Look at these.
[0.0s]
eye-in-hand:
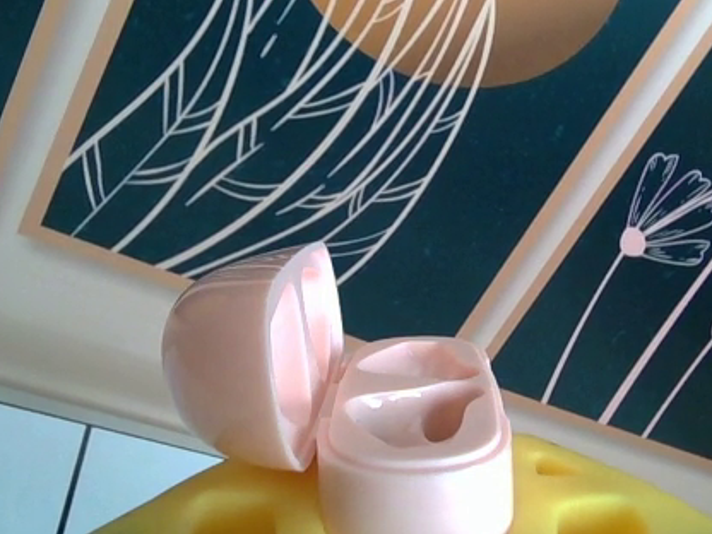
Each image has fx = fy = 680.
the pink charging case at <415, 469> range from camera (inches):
2.5
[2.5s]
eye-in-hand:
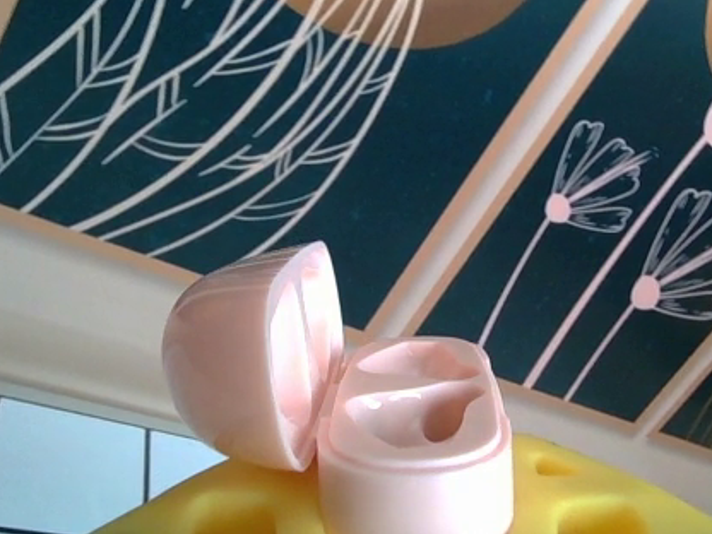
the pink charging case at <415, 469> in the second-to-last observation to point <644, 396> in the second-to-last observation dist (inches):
24.3
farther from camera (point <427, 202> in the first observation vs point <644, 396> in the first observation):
point <644, 396> in the first observation
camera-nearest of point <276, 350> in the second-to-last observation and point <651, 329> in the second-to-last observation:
point <276, 350> in the second-to-last observation
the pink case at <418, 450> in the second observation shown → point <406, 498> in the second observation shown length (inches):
0.2
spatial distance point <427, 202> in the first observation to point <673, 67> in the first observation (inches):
7.9
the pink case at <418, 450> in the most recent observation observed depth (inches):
2.6
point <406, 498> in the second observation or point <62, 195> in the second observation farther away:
point <62, 195> in the second observation
